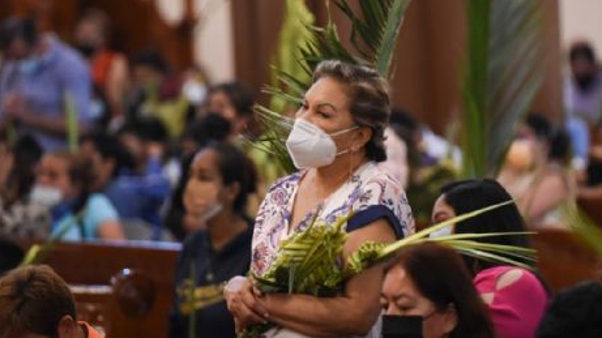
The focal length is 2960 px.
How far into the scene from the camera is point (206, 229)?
10224mm

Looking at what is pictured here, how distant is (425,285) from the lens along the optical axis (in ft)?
22.4

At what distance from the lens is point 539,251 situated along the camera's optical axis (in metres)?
11.9

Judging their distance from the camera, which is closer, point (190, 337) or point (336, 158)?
point (336, 158)

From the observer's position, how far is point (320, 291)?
7.60 m

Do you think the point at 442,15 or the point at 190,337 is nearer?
the point at 190,337

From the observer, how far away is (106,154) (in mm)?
16243

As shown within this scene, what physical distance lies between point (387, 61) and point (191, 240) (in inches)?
54.8

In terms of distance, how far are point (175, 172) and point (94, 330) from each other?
8.66 metres

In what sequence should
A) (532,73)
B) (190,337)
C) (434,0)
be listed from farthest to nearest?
(434,0)
(532,73)
(190,337)

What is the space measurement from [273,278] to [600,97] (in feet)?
46.0

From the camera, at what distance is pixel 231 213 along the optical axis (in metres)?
10.2

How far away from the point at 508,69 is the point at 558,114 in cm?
567

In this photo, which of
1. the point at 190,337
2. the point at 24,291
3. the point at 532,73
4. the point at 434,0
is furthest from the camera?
the point at 434,0

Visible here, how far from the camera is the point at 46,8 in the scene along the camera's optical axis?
28.7 metres

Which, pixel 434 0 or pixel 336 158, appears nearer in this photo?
pixel 336 158

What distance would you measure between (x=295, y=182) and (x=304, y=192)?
107mm

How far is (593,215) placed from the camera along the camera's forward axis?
14536 mm

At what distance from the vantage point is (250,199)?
11038 millimetres

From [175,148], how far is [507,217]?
379 inches

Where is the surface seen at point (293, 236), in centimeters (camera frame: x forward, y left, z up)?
(758, 2, -17)

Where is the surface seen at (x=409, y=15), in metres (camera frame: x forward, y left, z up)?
(17.07, -0.63, 0.89)

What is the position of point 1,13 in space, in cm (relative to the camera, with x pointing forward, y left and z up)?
(2934, 297, 154)
